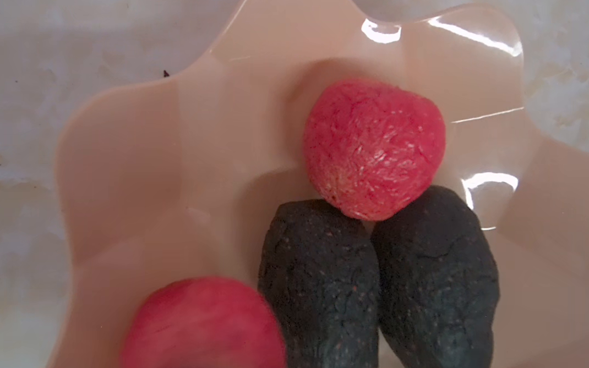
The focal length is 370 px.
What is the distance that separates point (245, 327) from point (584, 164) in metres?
0.17

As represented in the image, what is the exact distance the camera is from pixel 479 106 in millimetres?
186

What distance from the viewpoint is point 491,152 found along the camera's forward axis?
0.19m

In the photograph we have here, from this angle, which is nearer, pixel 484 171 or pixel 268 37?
pixel 268 37

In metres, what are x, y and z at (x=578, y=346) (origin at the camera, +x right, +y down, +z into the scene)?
(0.134, 0.072, 0.182)

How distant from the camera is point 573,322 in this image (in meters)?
0.19

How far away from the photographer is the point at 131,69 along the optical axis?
0.608 ft

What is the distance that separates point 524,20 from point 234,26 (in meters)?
0.23

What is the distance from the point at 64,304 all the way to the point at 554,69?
0.33m

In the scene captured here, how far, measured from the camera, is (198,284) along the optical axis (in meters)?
0.12

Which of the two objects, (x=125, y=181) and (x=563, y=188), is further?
(x=563, y=188)

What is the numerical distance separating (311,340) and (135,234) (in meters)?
0.08

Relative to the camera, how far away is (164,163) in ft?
0.47

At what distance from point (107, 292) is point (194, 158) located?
0.06m

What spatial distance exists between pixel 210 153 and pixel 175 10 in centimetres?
8.8

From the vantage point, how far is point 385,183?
146 millimetres

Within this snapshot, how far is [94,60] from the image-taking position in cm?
18.1

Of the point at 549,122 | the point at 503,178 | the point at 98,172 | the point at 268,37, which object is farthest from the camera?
the point at 549,122

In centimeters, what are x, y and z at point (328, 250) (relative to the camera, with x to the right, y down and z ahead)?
(1.3, 2.5, 14.7)

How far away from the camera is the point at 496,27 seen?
0.557 feet

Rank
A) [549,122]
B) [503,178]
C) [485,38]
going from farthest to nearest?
1. [549,122]
2. [503,178]
3. [485,38]

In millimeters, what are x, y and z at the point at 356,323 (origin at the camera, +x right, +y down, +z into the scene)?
(23, 51, 144)

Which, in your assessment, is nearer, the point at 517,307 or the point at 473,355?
the point at 473,355
